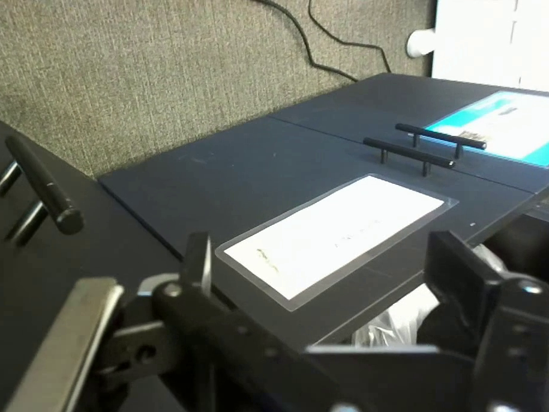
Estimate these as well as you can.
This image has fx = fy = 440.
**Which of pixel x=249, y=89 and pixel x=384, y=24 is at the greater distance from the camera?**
Pixel x=384, y=24

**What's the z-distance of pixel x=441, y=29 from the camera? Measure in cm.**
135.3 centimetres

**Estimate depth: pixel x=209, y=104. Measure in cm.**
101.9 centimetres

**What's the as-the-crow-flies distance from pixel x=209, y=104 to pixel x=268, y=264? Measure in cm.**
62.5 centimetres

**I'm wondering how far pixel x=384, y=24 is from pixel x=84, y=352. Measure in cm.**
135.8 centimetres

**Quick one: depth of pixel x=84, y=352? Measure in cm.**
8.8 centimetres

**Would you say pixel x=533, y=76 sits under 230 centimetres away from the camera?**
Yes

